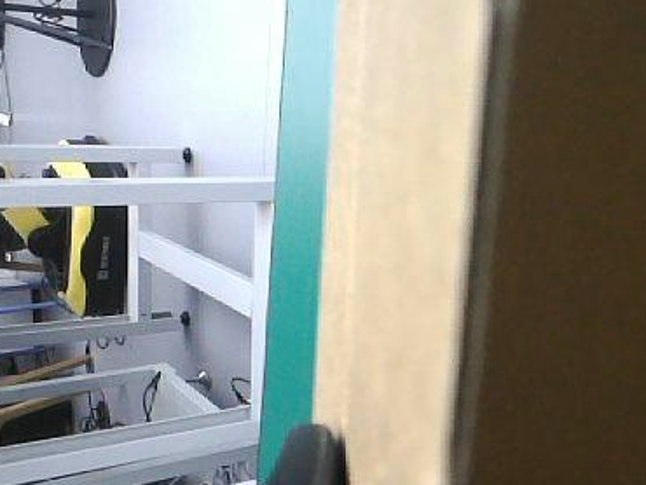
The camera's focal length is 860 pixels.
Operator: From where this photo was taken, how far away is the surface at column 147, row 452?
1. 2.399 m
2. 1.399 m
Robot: 1. 2.399 m
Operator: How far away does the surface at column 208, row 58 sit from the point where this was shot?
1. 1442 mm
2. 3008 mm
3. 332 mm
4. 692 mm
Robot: 2. 3008 mm
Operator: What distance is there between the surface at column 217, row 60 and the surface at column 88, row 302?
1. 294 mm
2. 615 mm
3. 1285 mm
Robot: 3. 1285 mm
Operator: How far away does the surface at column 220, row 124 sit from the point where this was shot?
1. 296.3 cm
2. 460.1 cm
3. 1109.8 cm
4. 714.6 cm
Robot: 1. 296.3 cm
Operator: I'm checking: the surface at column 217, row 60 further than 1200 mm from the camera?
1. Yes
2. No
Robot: 1. Yes
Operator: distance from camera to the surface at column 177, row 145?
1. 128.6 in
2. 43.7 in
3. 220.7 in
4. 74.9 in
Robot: 1. 128.6 in
